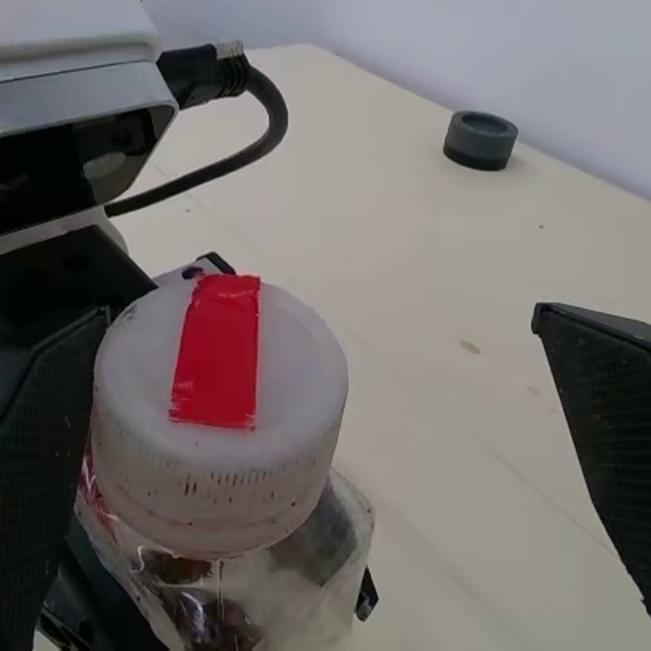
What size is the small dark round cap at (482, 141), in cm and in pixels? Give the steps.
True span ~ 6.1 cm
Edges: (449, 130), (511, 151)
Span in pixels = sqrt((511 - 449)**2 + (151 - 130)**2) = 65 px
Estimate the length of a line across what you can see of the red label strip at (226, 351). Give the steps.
True span ~ 1.2 cm
Edges: (179, 348), (257, 353)
Span in pixels = sqrt((257 - 179)**2 + (353 - 348)**2) = 78 px
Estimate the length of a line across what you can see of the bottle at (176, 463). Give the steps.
True span ~ 3.7 cm
Edges: (93, 463), (330, 463)
Span in pixels = 330 - 93 = 237 px
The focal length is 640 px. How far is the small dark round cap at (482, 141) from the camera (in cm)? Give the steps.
Distance = focal length * true span / span in pixels = 640 * 6.1 / 65 = 60.1 cm
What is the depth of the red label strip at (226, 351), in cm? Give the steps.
Distance = focal length * true span / span in pixels = 640 * 1.2 / 78 = 9.8 cm
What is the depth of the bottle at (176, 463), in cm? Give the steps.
Distance = focal length * true span / span in pixels = 640 * 3.7 / 237 = 10.0 cm
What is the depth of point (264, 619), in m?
0.108
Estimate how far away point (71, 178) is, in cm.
13.0
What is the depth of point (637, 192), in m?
0.616
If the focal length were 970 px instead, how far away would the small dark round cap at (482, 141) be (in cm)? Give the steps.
Distance = focal length * true span / span in pixels = 970 * 6.1 / 65 = 91.0 cm
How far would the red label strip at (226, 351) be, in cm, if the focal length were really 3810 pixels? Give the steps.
Distance = focal length * true span / span in pixels = 3810 * 1.2 / 78 = 58.6 cm
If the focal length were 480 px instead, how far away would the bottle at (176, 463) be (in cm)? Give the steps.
Distance = focal length * true span / span in pixels = 480 * 3.7 / 237 = 7.5 cm
